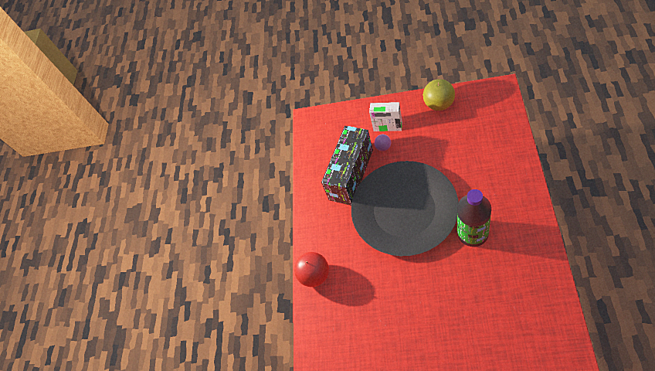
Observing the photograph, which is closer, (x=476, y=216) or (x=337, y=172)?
(x=476, y=216)

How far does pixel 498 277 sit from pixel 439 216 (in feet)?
0.61

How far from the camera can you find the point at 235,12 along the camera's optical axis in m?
2.79

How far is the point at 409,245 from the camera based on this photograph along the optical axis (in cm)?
122.0

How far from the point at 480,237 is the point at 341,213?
0.34 metres

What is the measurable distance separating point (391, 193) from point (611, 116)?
121.5 centimetres

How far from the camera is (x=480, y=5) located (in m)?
2.47

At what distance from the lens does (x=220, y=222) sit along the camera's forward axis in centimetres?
217.0

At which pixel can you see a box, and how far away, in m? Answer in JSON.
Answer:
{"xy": [347, 165], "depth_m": 1.268}

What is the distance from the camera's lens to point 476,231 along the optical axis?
1.13m

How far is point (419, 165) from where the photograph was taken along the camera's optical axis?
1.31 meters

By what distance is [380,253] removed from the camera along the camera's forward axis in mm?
1238

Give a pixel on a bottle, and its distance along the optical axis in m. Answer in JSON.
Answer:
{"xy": [473, 219], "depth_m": 1.093}

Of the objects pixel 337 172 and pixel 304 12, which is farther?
pixel 304 12

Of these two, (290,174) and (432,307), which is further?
(290,174)

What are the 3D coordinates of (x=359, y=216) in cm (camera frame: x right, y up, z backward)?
(7.6, -7.3, -128.0)

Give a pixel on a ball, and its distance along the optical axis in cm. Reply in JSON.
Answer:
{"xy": [382, 142], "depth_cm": 134.2}

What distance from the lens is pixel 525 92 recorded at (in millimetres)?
2179

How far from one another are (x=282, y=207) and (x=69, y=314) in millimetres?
925

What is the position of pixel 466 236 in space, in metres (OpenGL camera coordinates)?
(0.301, -0.111, -1.168)
